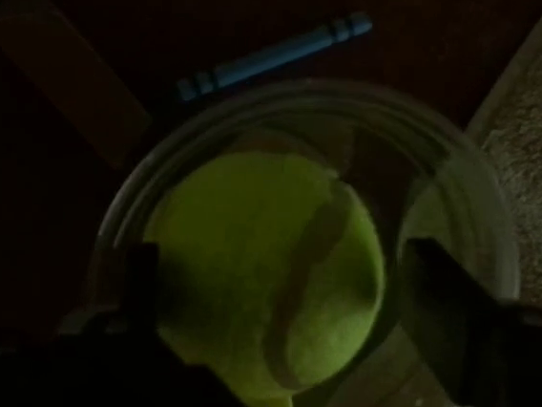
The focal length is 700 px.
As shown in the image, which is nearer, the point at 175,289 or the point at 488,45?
the point at 175,289

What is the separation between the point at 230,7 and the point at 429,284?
132mm

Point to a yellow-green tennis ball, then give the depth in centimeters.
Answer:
(266,274), 16.0 centimeters

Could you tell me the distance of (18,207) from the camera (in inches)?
9.42

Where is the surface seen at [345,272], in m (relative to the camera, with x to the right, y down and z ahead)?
(0.016, 0.016, 0.164)

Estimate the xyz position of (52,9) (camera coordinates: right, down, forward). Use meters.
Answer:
(-0.067, -0.060, 0.208)

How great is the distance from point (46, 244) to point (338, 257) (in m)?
0.127

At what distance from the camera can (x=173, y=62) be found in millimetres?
244

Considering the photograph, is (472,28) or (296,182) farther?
(472,28)

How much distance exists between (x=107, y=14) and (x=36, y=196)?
0.068 m

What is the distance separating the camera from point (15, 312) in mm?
248

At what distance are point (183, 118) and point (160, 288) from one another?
0.323ft

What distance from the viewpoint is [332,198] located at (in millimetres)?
164

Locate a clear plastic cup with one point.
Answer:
(316, 89)

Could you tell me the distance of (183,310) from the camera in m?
0.160

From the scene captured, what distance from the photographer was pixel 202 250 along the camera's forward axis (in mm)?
161

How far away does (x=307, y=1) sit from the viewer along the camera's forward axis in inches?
9.99

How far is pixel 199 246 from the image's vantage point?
6.35 inches

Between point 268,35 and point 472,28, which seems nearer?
point 268,35
